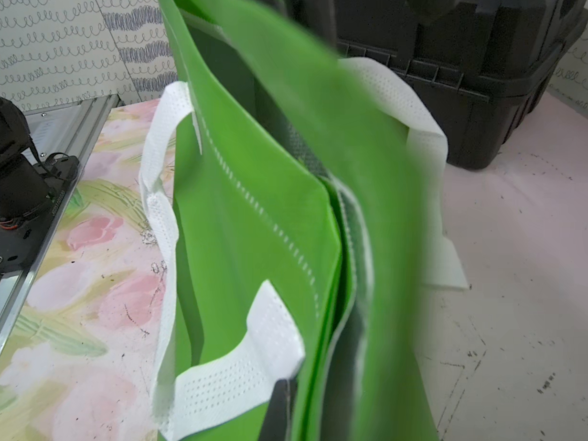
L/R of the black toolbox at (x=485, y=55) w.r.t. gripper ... right
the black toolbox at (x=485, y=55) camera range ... 29.4 centimeters
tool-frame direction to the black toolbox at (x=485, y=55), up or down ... up
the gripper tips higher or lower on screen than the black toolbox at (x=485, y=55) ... lower
